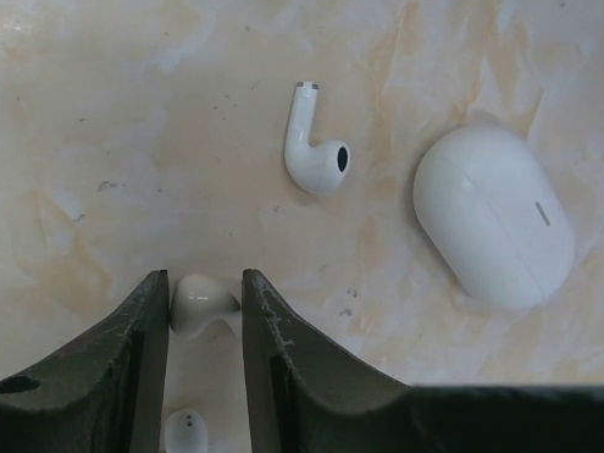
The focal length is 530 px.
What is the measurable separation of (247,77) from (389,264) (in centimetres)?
7.9

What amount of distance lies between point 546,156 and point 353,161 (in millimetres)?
77

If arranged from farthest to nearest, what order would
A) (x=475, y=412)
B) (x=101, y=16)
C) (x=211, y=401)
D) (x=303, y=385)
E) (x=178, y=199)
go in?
(x=211, y=401)
(x=178, y=199)
(x=101, y=16)
(x=303, y=385)
(x=475, y=412)

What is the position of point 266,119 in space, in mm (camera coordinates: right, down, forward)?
(-11, -31, 150)

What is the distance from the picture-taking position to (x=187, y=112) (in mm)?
139

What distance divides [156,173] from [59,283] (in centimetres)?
4.0

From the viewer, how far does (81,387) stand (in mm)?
69

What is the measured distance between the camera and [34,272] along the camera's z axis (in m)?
0.132

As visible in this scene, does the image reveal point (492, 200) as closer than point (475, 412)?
No

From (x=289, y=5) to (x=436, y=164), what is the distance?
6.3 cm

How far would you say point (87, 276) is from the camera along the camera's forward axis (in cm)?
13.8

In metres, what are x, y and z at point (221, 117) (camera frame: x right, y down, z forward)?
(-0.023, -0.030, 0.144)

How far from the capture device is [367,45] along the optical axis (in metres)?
0.158

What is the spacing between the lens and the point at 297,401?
0.068 m

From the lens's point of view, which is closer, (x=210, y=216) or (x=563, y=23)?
(x=210, y=216)

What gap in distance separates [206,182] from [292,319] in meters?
0.055

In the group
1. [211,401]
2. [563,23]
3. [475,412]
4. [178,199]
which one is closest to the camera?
[475,412]

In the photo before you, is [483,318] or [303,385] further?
[483,318]

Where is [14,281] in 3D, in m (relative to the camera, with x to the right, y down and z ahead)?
(-0.076, 0.015, 0.130)

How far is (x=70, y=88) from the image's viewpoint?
124 millimetres

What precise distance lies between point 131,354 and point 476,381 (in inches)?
6.38

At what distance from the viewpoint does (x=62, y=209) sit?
0.430 feet

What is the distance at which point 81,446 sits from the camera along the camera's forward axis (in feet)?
0.159
